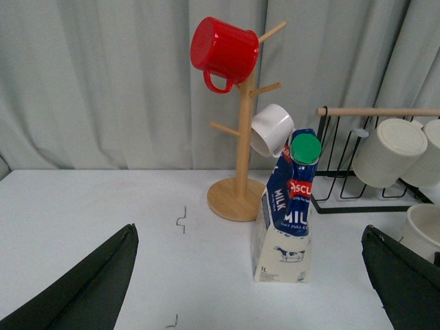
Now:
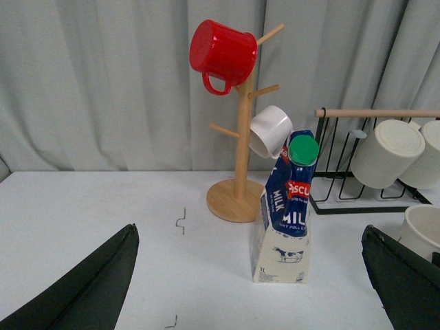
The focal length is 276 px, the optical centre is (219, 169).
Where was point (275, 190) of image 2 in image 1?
[276, 189]
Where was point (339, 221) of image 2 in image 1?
[341, 220]
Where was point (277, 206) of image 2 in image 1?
[278, 205]
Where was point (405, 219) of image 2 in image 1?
[407, 219]
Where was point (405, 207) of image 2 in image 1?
[407, 207]
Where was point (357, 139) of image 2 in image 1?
[359, 138]
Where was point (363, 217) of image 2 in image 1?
[364, 216]
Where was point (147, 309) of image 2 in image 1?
[147, 308]
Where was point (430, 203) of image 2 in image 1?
[431, 202]
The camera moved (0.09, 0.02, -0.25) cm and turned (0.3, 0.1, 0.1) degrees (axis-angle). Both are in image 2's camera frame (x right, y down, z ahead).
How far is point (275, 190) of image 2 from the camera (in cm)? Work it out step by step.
Match in image 1: (276, 189)
Lens distortion: small
Corrected for the turn = (276, 189) rotated by (-0.3, -0.1, -0.1) degrees = (276, 190)
Shift in x = 276 − 275 = 1 px, too small to triangulate
Estimated depth ≈ 33.5 cm
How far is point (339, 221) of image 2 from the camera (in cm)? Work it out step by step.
Match in image 1: (341, 220)
Lens distortion: small
Corrected for the turn = (341, 220) rotated by (-0.3, -0.1, -0.1) degrees = (341, 221)
Shift in x = 341 − 339 = 2 px, too small to triangulate
Estimated depth ≈ 48.7 cm
